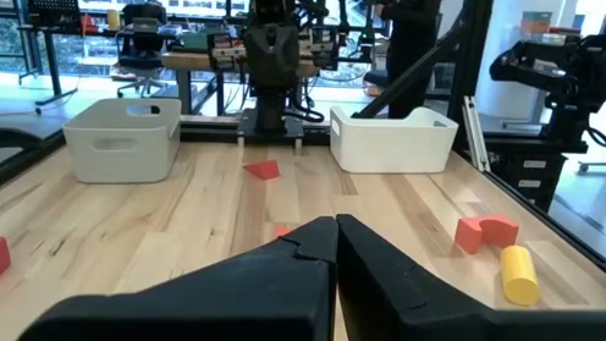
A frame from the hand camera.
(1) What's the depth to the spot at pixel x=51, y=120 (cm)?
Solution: 341.0
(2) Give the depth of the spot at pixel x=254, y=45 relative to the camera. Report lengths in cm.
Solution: 54.9
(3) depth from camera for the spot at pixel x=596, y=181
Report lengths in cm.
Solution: 305.2
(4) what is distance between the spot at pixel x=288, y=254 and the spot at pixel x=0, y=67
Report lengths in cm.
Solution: 540.4
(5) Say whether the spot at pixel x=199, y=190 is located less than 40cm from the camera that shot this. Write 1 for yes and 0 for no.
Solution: 0
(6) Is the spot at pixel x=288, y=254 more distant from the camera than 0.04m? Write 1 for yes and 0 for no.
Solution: 1
